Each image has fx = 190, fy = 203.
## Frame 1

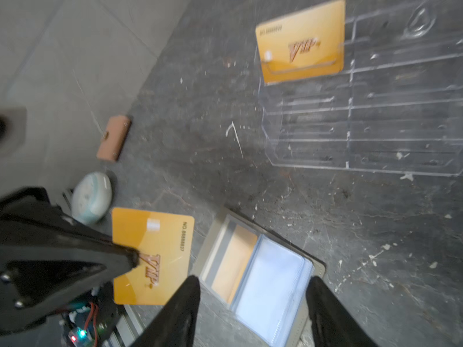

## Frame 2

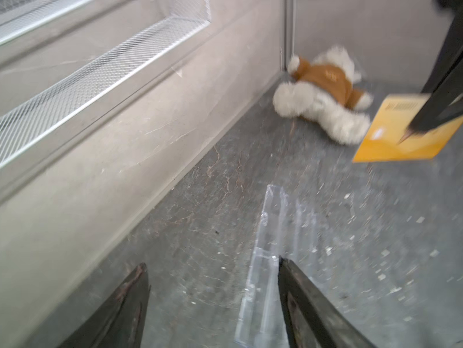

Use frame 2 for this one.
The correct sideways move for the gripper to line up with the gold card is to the right.
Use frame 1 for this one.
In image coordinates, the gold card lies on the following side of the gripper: left.
